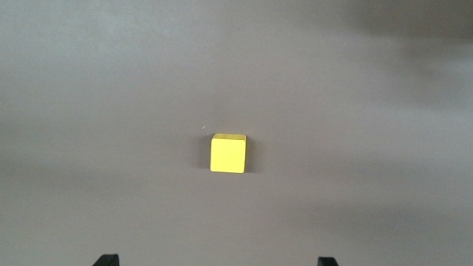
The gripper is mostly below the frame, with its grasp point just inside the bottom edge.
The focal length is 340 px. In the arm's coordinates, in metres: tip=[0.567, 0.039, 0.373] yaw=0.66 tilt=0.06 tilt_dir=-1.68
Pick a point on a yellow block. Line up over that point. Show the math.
Yellow block: at (227, 146)
Spot straight below the gripper: (243, 148)
Offset right in the picture ≈ -0.024 m
Offset up in the picture ≈ 0.003 m
Picture right, in the arm's axes = (cos(yaw), sin(yaw)) = (cos(0.66), sin(0.66)) = (0.790, 0.613)
Picture up, in the arm's axes = (-sin(yaw), cos(yaw)) = (-0.613, 0.790)
Move = offset right × picture right + offset up × picture up = -0.024 × (0.790, 0.613) + 0.003 × (-0.613, 0.790) = (-0.021, -0.012) m
New position = tip + move = (0.567, 0.039) + (-0.021, -0.012) = (0.546, 0.027) m
Distance to move = √((-0.021)² + (-0.012)²) = 0.024 m
Lined up before the move (within 0.02 m)? 0.024 ≥ 0.02, so no
